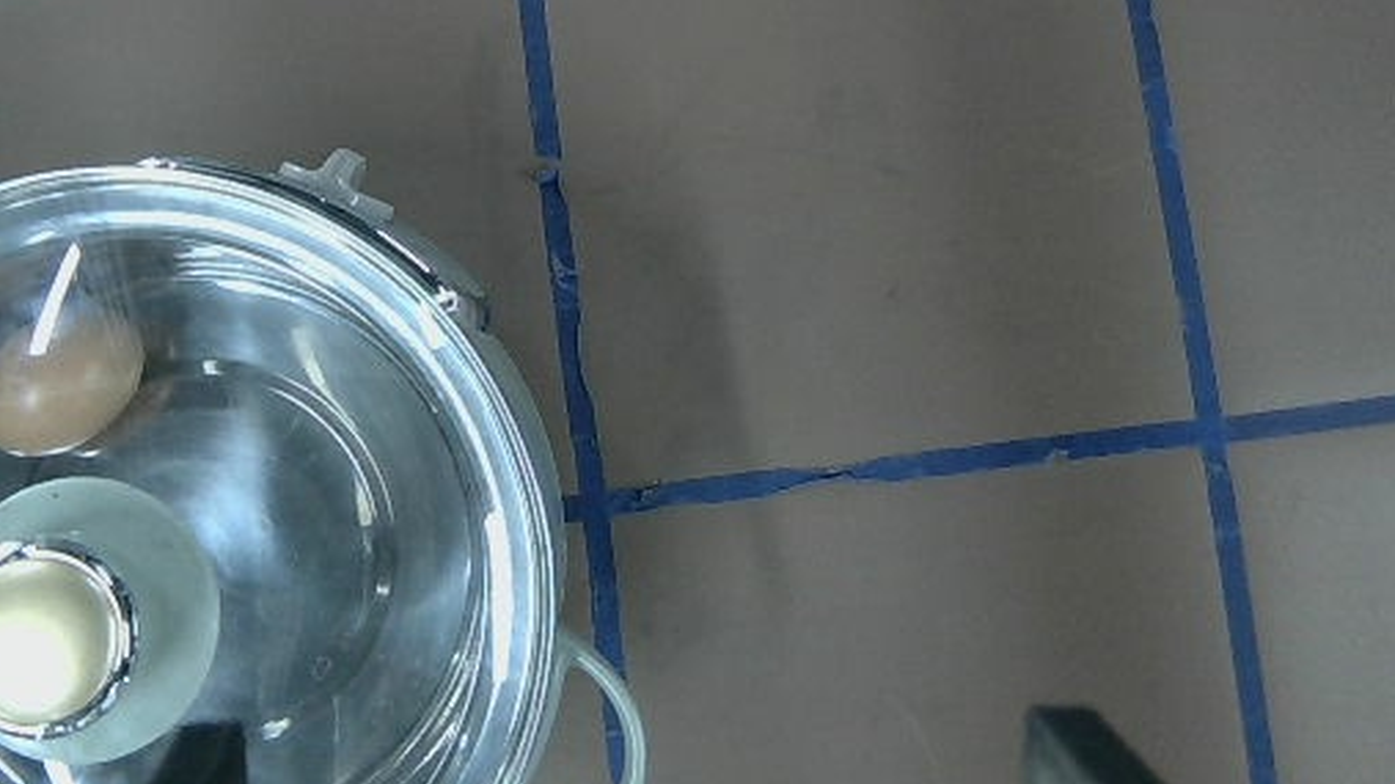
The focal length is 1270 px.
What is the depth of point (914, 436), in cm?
47.9
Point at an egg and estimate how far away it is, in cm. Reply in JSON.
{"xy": [59, 383], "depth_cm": 40.7}
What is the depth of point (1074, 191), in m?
0.487
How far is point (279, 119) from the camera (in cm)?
49.1
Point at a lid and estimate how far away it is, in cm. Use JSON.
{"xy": [130, 452], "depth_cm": 42.9}
